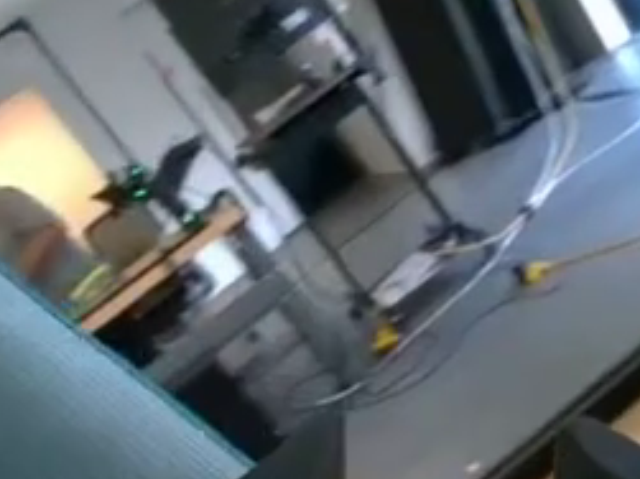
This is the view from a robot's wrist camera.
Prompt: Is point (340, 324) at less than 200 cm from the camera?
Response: no

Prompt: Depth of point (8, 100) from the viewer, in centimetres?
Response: About 359.1 cm from the camera.

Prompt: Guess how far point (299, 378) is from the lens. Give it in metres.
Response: Looks like 3.298 m.

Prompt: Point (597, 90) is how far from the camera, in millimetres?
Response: Close to 4371 mm.

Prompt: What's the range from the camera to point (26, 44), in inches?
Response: The camera is 142.8 in from point (26, 44).

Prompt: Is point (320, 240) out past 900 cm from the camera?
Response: no

